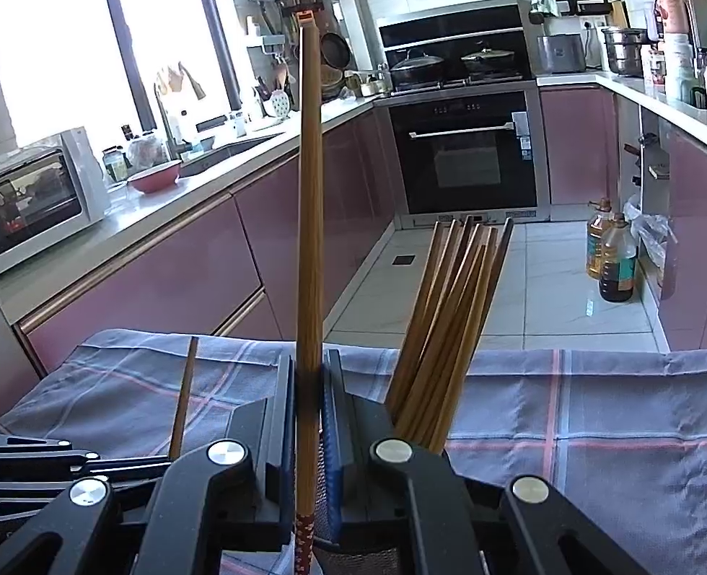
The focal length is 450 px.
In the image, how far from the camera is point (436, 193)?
244.6 cm

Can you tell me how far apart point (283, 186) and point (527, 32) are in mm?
1872

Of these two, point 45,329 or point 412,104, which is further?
point 412,104

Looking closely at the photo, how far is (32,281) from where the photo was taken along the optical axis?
661 mm

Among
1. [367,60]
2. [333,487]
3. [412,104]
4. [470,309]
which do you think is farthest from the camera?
[367,60]

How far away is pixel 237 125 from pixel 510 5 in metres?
1.74

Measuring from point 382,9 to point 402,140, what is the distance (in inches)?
38.88

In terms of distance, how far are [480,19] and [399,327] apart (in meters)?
1.86

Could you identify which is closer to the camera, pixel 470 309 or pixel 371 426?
pixel 371 426

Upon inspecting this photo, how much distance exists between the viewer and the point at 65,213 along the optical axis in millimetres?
834

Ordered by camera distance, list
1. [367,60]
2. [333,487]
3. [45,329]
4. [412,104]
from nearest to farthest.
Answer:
[333,487], [45,329], [412,104], [367,60]

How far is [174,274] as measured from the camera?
0.97 meters

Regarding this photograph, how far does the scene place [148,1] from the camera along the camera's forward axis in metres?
1.62

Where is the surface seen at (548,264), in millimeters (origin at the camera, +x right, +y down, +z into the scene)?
(910, -95, 1919)

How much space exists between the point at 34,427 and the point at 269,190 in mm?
1081

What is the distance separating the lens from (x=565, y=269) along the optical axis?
6.072 feet

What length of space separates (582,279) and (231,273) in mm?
1453

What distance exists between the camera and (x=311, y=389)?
0.11 meters

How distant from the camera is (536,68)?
2.09 metres

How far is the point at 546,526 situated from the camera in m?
0.06

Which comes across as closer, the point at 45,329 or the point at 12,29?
the point at 45,329

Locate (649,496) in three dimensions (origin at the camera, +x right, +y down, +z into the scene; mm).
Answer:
(203, 142, 224)

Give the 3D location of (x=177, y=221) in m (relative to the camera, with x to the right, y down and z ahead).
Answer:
(-0.418, -0.154, 0.988)
